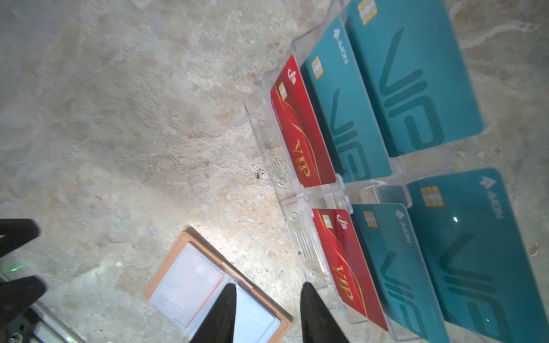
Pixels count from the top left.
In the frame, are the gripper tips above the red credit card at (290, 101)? No.
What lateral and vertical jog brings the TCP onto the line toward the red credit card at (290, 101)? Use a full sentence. You point straight at the red credit card at (290, 101) after moving 21 mm right and 74 mm up.
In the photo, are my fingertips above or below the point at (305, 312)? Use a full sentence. In the photo, the fingertips are above the point at (305, 312).
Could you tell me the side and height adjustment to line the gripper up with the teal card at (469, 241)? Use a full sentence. The end effector points straight at the teal card at (469, 241) after shifting 102 mm right and 22 mm up.
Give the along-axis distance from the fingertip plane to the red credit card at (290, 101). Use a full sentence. The axial distance from the jaws to the red credit card at (290, 101) is 93 mm.
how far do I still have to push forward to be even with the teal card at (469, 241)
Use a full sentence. The remaining forward travel before the fingers are even with the teal card at (469, 241) is 10 mm.
